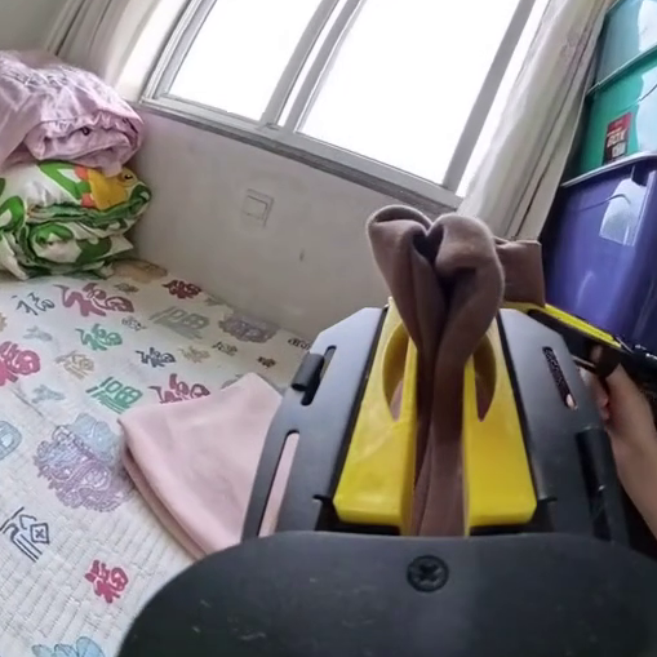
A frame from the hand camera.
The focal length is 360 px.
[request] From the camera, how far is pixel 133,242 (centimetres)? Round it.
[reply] approx. 127 cm
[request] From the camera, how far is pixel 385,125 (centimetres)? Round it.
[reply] approx. 114 cm
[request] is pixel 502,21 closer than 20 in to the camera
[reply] no
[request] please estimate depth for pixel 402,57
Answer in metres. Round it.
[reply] approx. 1.06 m
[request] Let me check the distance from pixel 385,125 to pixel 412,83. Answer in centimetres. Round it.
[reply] approx. 19 cm
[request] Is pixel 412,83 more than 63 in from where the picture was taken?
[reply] no
